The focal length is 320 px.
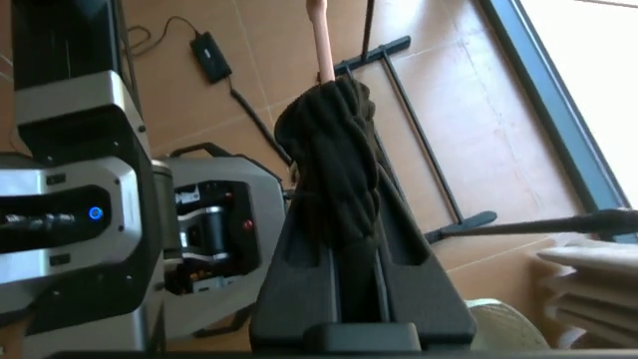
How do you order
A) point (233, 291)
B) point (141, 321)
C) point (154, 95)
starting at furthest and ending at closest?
point (154, 95) → point (233, 291) → point (141, 321)

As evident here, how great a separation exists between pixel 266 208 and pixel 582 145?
3.726 feet

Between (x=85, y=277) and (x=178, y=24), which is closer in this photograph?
(x=85, y=277)

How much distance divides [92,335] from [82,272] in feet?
0.28

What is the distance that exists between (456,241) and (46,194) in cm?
112.0

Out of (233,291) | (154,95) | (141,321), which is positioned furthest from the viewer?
(154,95)

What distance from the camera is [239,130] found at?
4.392 ft

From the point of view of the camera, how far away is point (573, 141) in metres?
1.13

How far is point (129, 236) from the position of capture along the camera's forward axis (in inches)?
16.18

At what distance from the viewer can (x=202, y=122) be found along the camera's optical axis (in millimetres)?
1357

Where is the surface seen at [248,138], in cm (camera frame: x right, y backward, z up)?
(-28.0, -133.0, 17.0)

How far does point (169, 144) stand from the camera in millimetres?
1350

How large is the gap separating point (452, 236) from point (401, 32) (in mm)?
814

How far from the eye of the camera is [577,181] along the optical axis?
1.12 meters

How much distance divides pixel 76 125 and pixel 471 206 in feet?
3.73

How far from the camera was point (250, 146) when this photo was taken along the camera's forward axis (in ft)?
4.35

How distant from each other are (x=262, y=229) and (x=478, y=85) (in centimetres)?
96.0

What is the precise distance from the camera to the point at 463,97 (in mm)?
1206

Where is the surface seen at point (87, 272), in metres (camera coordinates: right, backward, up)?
(-0.291, -0.403, -0.119)

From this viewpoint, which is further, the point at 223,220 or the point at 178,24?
the point at 178,24

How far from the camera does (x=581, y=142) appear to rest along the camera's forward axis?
113.0cm

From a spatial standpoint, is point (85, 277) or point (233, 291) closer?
point (85, 277)

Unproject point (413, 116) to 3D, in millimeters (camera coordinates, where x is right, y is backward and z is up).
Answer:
(365, -1209, 238)
